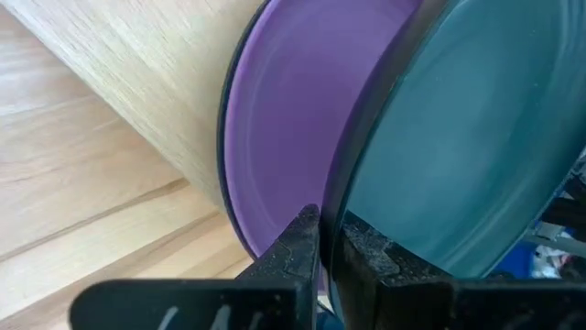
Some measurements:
(1) Where along the depth axis is the teal plate near <467, 137>, counting from the camera?
Solution: approx. 13.8 cm
(2) Need to know if the spot at pixel <92, 280> is further from the camera than the spot at pixel <561, 39>. True or false?
Solution: true
(3) Can you tell how far the spot at pixel <139, 254> is from the camera?
Solution: approx. 28.0 cm
(4) I want the one farther from the camera, the spot at pixel <46, 181> or the spot at pixel <183, 159>.
Solution: the spot at pixel <46, 181>
(5) How far back from the lens is the spot at pixel <411, 126>?
Solution: approx. 11.3 cm
(6) How far away does the spot at pixel <417, 126> sit from the point where this was shot?
Solution: approx. 11.5 cm
